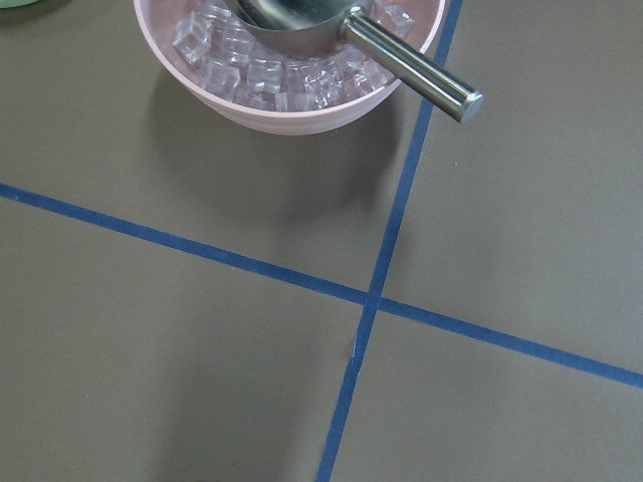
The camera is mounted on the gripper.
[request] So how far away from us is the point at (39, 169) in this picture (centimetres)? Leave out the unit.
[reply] 36
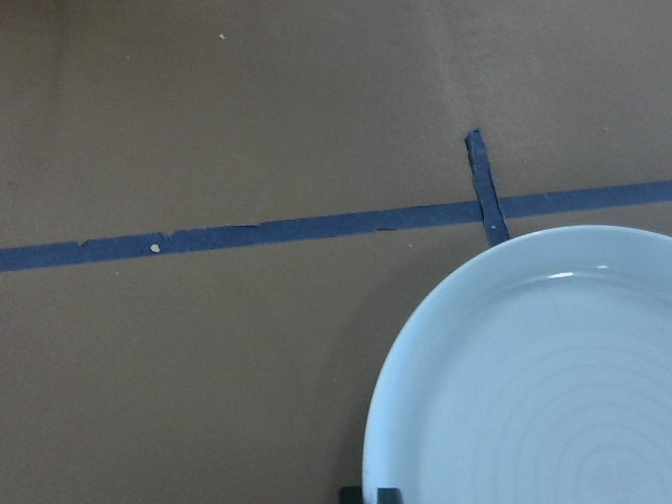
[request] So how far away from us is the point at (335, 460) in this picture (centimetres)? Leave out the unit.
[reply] 17
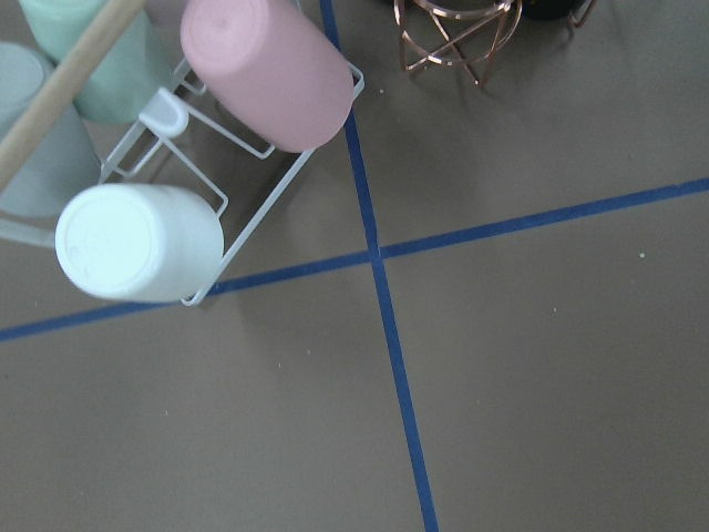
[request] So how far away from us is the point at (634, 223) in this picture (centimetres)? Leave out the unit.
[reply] 40
